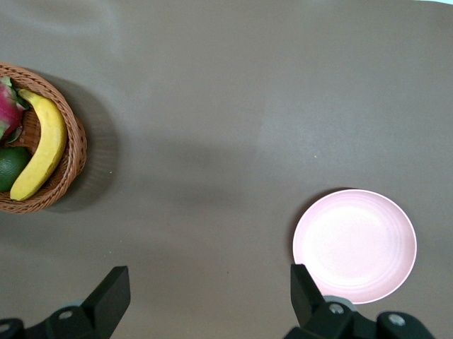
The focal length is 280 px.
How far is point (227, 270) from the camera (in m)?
0.51
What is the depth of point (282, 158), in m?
0.48
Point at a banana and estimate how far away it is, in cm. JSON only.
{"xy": [46, 158], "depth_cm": 47.1}
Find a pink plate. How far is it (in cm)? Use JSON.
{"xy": [354, 241], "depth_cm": 46.9}
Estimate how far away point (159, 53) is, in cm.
48.5
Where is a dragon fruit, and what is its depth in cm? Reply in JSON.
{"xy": [13, 105], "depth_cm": 45.5}
